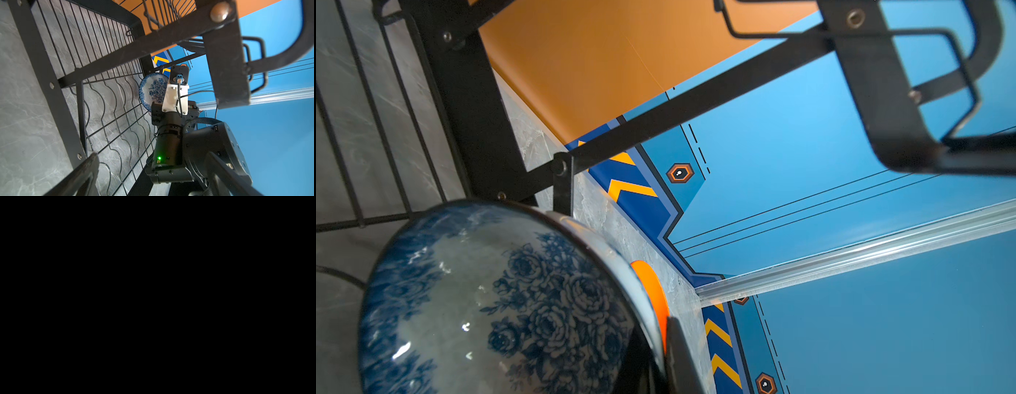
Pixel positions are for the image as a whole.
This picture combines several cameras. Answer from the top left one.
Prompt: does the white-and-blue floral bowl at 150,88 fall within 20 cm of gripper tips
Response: No.

